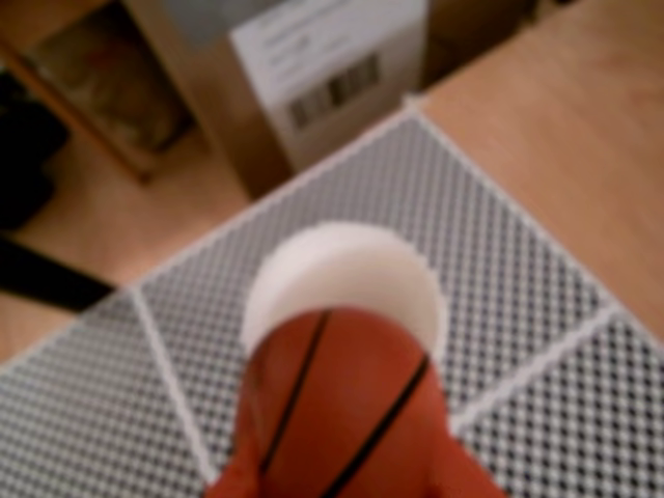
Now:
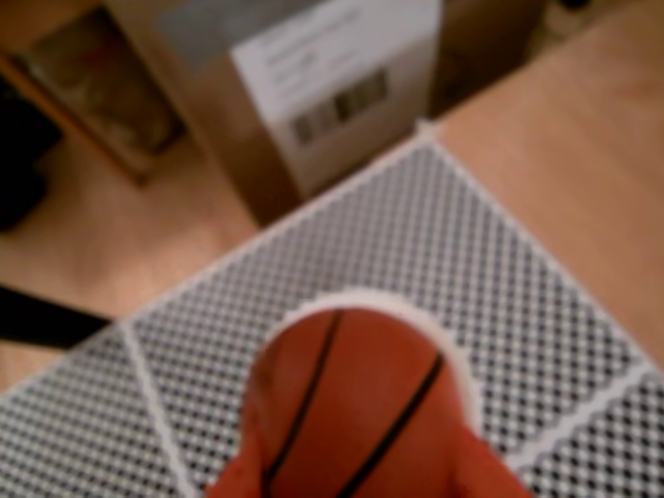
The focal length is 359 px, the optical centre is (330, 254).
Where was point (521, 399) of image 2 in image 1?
[497, 341]
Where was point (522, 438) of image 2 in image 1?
[498, 375]
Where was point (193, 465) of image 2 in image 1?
[199, 408]
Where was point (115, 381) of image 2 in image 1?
[126, 338]
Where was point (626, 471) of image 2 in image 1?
[596, 403]
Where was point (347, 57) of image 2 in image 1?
[337, 41]
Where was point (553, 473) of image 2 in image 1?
[528, 405]
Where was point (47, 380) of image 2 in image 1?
[62, 339]
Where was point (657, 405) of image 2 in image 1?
[625, 342]
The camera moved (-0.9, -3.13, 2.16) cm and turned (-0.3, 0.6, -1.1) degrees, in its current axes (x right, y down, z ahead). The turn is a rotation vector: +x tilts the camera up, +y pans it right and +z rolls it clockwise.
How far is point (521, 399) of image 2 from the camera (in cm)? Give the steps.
Match in image 1: (497, 341)
Lens distortion: small
Without the rotation = (497, 341) rotated by (0.3, -0.6, 1.1) degrees = (491, 342)
Shift in y = 342 − 399 = -57 px
Pixels from centre = 342 − 254 = 88 px
Depth = (focal length × move down − pixels from centre × move ahead) ÷ shift = (359 × (-3.13) − 88 × 2.16) ÷ (-57) = (-1123.67 − 190.08) ÷ (-57) = -1313.75 ÷ (-57) = 23.0 cm
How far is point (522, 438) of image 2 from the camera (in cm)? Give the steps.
Match in image 1: (498, 375)
Lens distortion: small
Without the rotation = (498, 375) rotated by (0.3, -0.6, 1.1) degrees = (491, 375)
Shift in y = 375 − 438 = -63 px
Pixels from centre = 375 − 254 = 121 px
Depth = (focal length × move down − pixels from centre × move ahead) ÷ shift = (359 × (-3.13) − 121 × 2.16) ÷ (-63) = (-1123.67 − 261.36) ÷ (-63) = -1385.03 ÷ (-63) = 22.0 cm
